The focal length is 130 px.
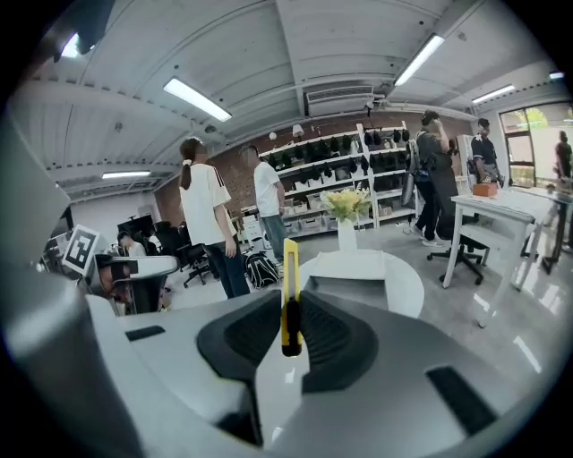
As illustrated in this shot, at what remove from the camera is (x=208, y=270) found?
2170 millimetres

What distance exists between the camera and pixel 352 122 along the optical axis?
7.973ft

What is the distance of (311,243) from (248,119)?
3007 millimetres

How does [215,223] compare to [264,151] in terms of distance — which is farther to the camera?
[264,151]

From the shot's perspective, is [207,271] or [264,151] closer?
[207,271]

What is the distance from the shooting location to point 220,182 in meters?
0.932

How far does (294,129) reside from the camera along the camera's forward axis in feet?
7.180

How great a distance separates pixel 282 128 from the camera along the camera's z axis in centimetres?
268.8

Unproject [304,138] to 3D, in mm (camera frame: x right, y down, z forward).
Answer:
(325, -1927, 2636)

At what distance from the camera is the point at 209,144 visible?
2.932 m

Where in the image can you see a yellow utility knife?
(289, 300)

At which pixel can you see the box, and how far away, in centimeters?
[351,293], 37.6 centimeters

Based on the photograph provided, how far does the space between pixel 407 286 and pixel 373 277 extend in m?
0.133

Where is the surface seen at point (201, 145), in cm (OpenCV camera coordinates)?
(-71.9, -66.0, 88.7)

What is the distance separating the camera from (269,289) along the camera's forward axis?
1.502 metres

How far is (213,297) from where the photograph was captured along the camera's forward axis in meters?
1.529

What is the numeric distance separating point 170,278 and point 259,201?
2.728m

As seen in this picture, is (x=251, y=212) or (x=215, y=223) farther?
(x=251, y=212)

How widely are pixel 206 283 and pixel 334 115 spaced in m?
4.136
